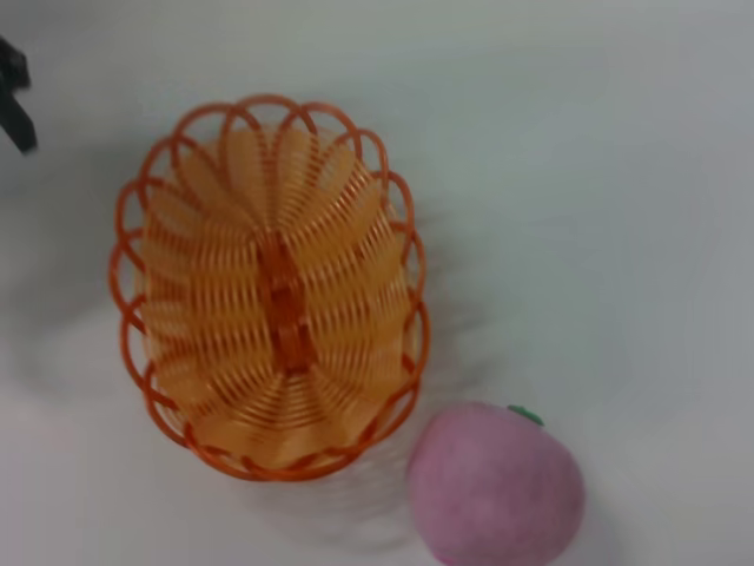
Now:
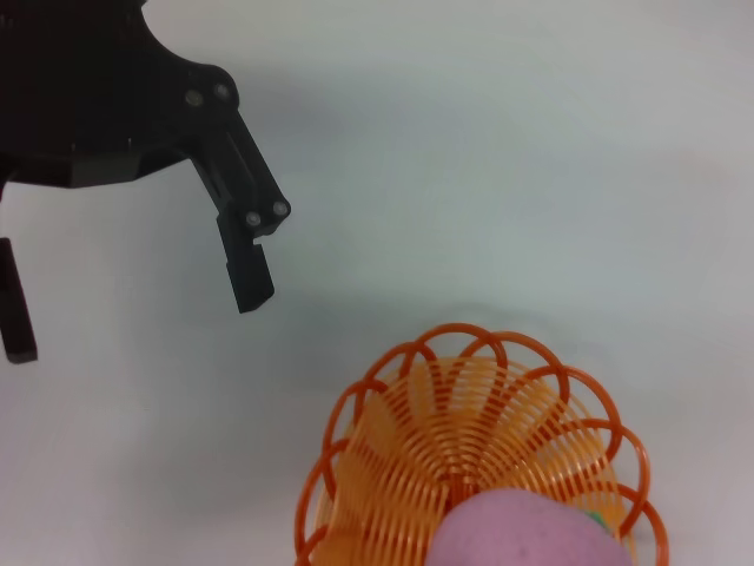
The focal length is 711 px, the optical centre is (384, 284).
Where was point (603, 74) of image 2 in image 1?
out of view
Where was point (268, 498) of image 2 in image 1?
[111, 308]
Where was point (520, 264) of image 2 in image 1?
[278, 56]
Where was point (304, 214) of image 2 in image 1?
[73, 84]
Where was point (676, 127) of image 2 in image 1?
out of view
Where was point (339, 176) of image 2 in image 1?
[96, 42]
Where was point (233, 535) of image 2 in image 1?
[91, 344]
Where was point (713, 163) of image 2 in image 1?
out of view
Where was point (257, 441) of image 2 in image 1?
[88, 272]
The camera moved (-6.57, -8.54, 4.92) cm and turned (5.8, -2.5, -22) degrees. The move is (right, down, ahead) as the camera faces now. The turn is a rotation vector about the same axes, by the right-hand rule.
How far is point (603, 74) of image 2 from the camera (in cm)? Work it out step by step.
In image 1: out of view, so can't triangulate
Estimated depth: about 44.4 cm
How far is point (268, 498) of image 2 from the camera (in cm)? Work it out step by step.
In image 1: (111, 308)
Lens distortion: small
Without the rotation = (111, 308) rotated by (-5.8, 2.5, 22) degrees = (142, 281)
Parallax in y = 281 - 498 = -217 px
Pixels from centre = 281 - 284 = -3 px
Depth = (focal length * move down - pixels from centre * move ahead) / parallax = (711 * (-8.54) - (-3) * 4.92) / (-217) = (-6071.94 - (-14.76)) / (-217) = -6057.18 / (-217) = 27.9 cm
